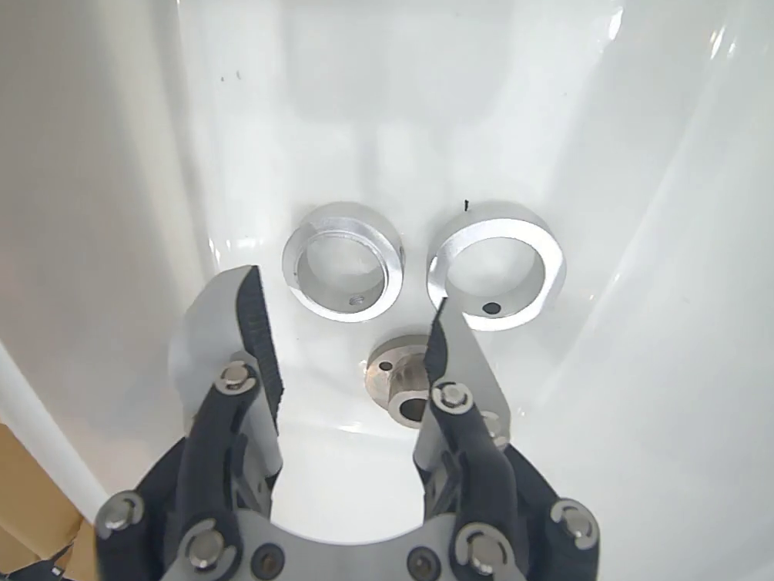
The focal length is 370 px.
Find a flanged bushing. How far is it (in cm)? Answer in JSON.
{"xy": [395, 379], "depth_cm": 17.9}
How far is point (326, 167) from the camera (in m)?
0.14
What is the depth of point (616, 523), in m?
0.26
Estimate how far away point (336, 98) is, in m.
0.12
